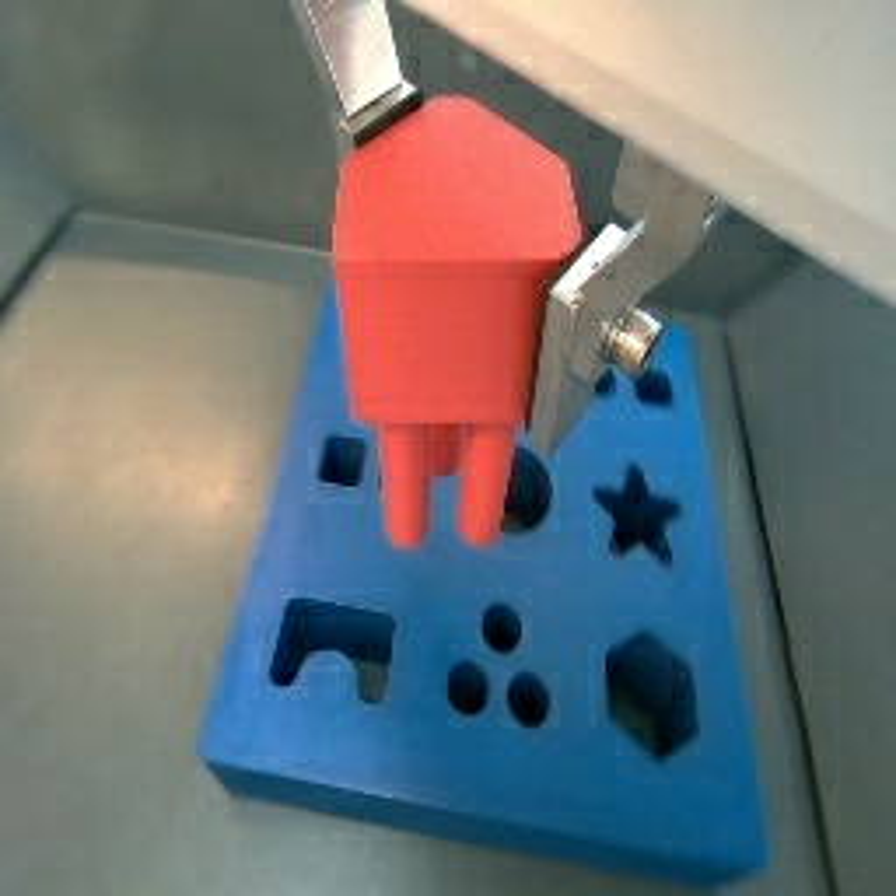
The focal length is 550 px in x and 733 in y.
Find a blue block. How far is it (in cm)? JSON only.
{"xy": [568, 687], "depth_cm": 24.0}
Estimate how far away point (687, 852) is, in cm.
21.3
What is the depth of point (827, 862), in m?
0.259
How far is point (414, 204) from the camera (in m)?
0.115
